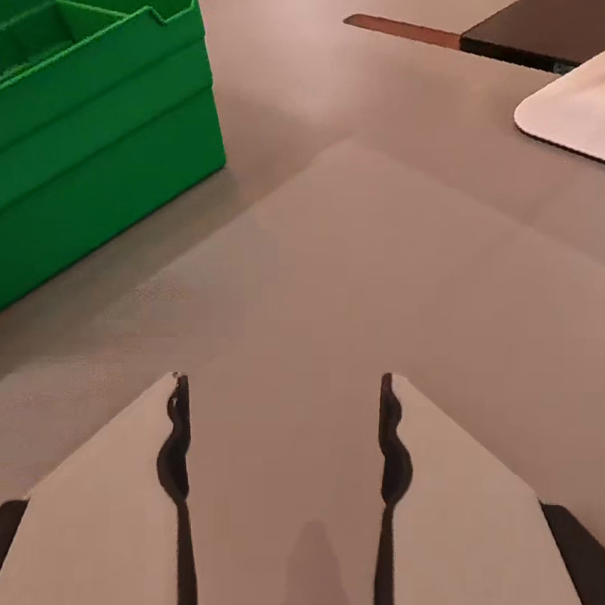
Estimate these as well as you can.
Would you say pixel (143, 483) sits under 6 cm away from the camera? No
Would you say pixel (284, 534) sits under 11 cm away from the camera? No
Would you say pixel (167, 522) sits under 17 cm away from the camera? Yes
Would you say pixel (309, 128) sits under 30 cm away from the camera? No
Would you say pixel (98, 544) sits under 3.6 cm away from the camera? No
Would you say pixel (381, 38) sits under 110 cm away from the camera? Yes
